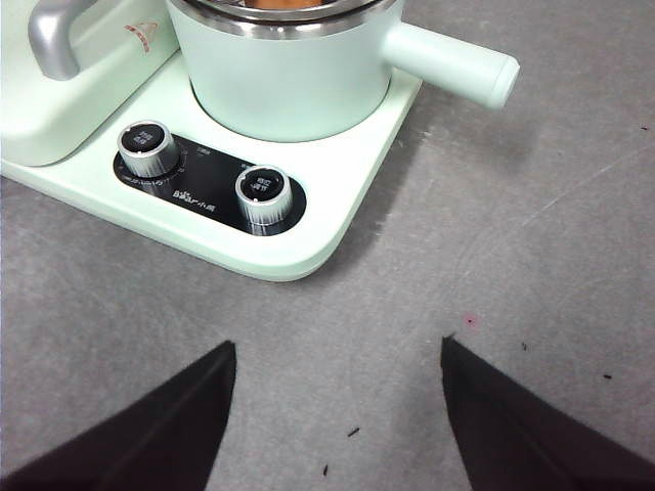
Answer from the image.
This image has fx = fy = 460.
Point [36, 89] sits 29.7 cm from the camera.
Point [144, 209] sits 29.0 cm from the camera.
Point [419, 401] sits 28.6 cm from the camera.
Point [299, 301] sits 31.9 cm from the camera.
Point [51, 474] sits 6.7 cm from the camera.
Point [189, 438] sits 9.3 cm from the camera.
